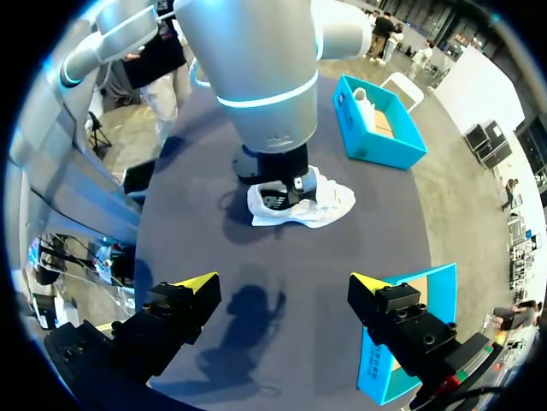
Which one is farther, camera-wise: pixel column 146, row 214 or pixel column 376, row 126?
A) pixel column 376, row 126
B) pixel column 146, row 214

A)

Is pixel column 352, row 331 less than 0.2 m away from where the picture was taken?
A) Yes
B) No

B)

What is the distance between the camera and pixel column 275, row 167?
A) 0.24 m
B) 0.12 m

A)

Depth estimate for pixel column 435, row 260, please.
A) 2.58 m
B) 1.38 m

B)

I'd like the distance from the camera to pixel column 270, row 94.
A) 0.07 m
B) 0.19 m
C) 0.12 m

C)

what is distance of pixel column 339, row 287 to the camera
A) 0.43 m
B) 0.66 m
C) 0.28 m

A)

